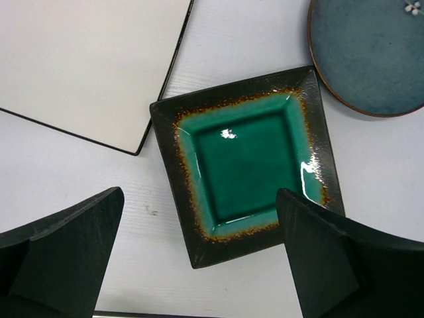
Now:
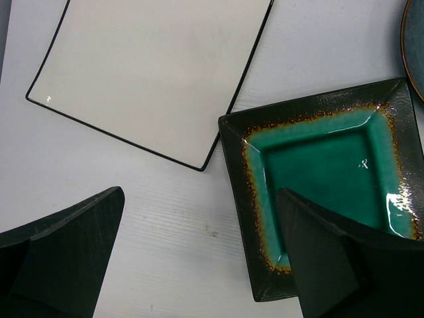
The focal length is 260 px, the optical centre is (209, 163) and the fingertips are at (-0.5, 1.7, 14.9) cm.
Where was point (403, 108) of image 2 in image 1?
[312, 92]
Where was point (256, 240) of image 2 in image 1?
[191, 214]
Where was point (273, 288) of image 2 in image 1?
[208, 255]
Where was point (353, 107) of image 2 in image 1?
[271, 92]
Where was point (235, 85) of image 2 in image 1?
[165, 73]
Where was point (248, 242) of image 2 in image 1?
[184, 217]
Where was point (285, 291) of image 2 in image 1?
[219, 258]
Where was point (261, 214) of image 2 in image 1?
[195, 192]
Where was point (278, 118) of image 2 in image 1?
[205, 104]
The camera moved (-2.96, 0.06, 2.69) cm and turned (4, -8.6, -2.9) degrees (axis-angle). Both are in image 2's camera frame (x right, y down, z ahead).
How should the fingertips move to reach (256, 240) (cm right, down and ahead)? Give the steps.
Match in image 1: (191, 214)
Lens distortion: small
Corrected for the turn = (191, 214) rotated by (-4, 8.6, 2.9) degrees = (227, 233)
Shift in x = 227 - 256 = -29 px
Pixels from centre = 227 - 209 = 18 px
Depth = (focal length · move right - pixels from centre · move ahead) / shift = (260 · (-2.96) - 18 · 2.69) / (-29) = (-769.6 - 48.42) / (-29) = -818.02 / (-29) = 28.2 cm
Right of the camera = (x - centre x) · depth / focal length = (256 - 209) · 28.2 / 260 = 5.1 cm
Down from the camera = (y - centre y) · depth / focal length = (240 - 163) · 28.2 / 260 = 8.4 cm
From the fingertips = (right, down, depth) - fingertips = (5.1, 8.4, 28.2) - (-0.5, 1.7, 14.9) = (5.6, 6.7, 13.3) cm
Between the fingers? no
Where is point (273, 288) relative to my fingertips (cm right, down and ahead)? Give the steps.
Match in image 1: (208, 255)
Lens distortion: small
Corrected for the turn = (208, 255) rotated by (-4, 8.6, 2.9) degrees = (242, 278)
Shift in x = 242 - 273 = -31 px
Pixels from centre = 242 - 209 = 33 px
Depth = (focal length · move right - pixels from centre · move ahead) / shift = (260 · (-2.96) - 33 · 2.69) / (-31) = (-769.6 - 88.77) / (-31) = -858.37 / (-31) = 27.7 cm
Right of the camera ≈ 7.0 cm
Down from the camera ≈ 13.5 cm
From the fingertips = (right, down, depth) - fingertips = (7.0, 13.5, 27.7) - (-0.5, 1.7, 14.9) = (7.5, 11.8, 12.8) cm
Between the fingers? no
